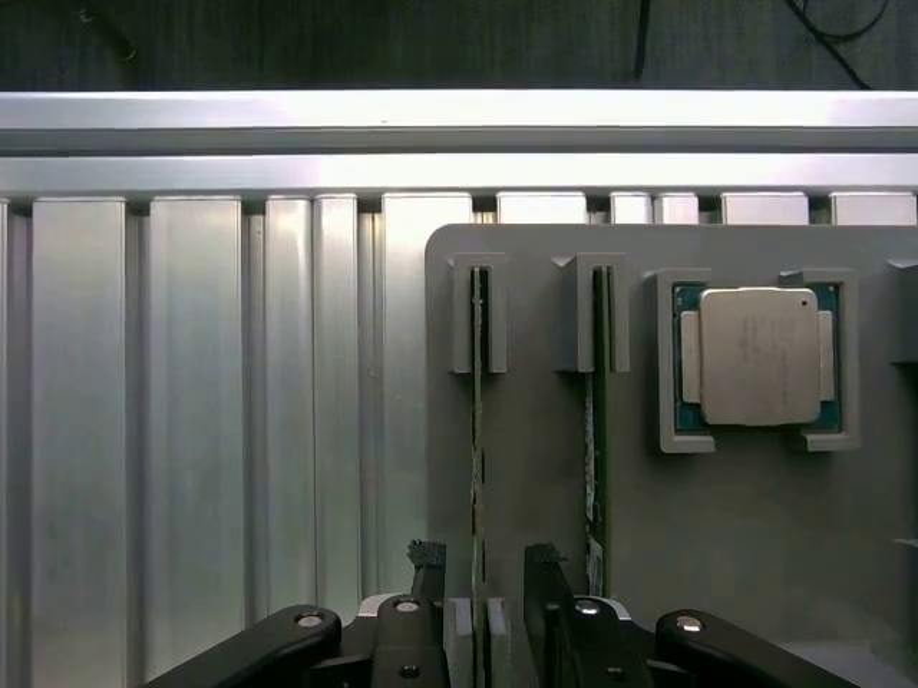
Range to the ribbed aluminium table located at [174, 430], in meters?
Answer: 0.190 m.
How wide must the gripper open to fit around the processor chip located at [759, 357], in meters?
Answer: 0.038 m.
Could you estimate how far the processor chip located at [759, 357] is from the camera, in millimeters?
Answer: 175 mm.
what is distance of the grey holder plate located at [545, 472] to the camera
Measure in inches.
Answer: 7.3 in.
